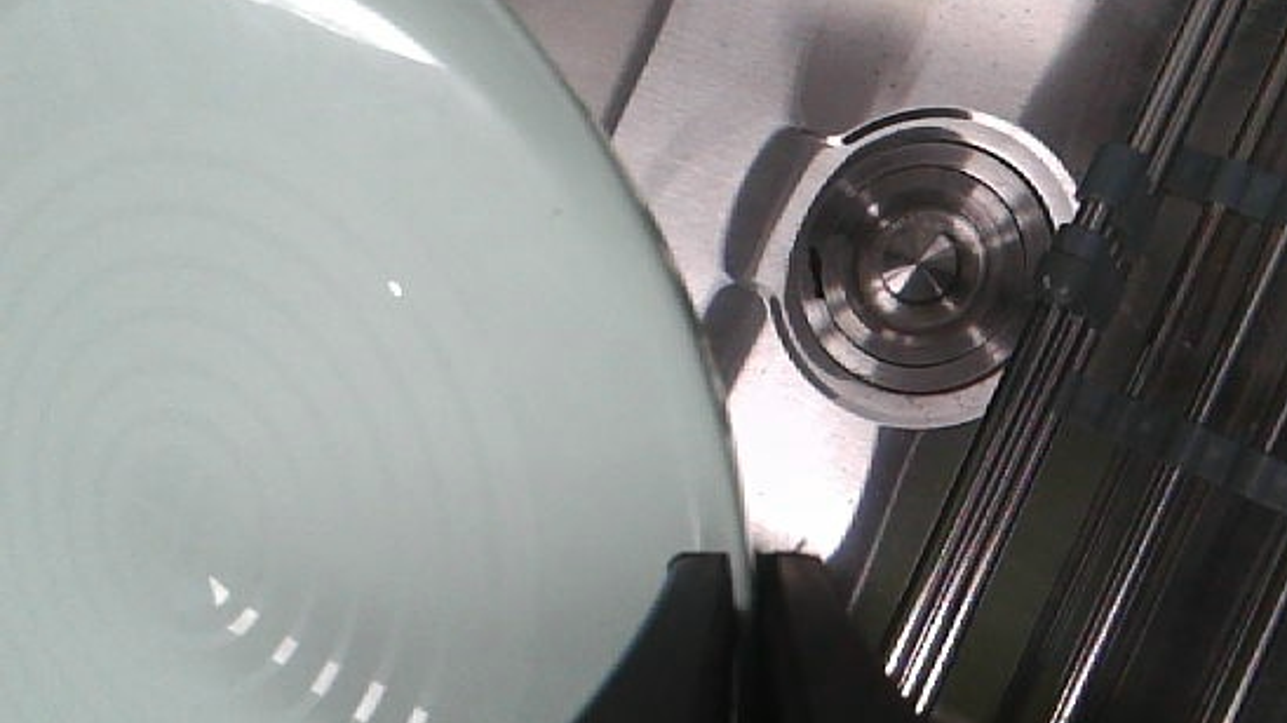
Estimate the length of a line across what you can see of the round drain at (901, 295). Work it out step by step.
Real size ≈ 13.4 cm
Edge pixels: (853, 406), (979, 118)
Size in the image = √((979 − 853)² + (406 − 118)²) = 314 px
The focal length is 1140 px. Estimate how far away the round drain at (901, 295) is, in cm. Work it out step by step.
Distance = focal length × real size ÷ size in the image = 1140 × 13.4 ÷ 314 = 48.6 cm
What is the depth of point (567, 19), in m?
0.553
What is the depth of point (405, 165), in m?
0.134
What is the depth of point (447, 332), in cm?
13.5
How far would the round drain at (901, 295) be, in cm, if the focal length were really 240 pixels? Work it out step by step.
Distance = focal length × real size ÷ size in the image = 240 × 13.4 ÷ 314 = 10.2 cm
